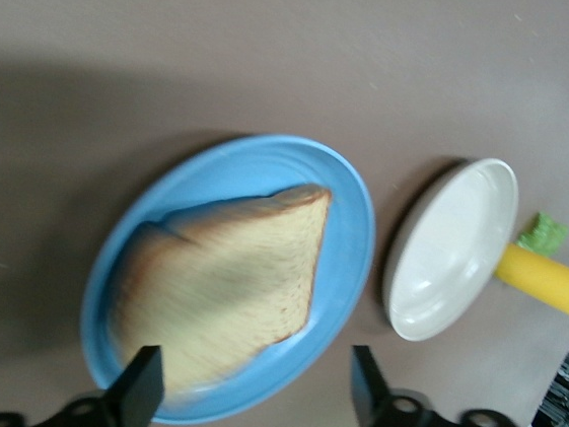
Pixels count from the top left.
I want to know how far the spot at [321, 126] is from the camera. Report lengths in cm. Answer in JSON.
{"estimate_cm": 25.9}
Tell me if the plate near [346, 259] is nearer to the camera than 20 centimetres. Answer in JSON.
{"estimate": false}
Find the bread. Give the pixel, then the depth in cm. Answer in JSON.
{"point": [223, 287], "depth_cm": 22.1}
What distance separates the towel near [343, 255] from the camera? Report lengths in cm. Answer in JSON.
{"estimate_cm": null}
From where the camera stands, is the spot at [45, 205] or the spot at [477, 226] closer? Answer in JSON.
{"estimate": "spot at [45, 205]"}
